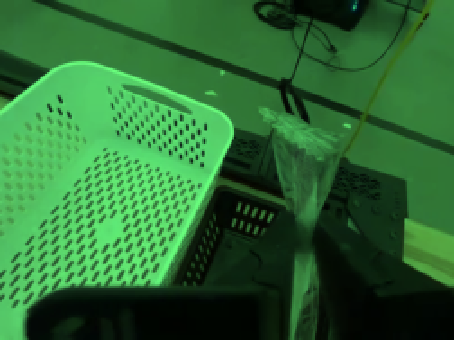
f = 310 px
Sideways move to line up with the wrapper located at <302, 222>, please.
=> 0.001 meters to the left
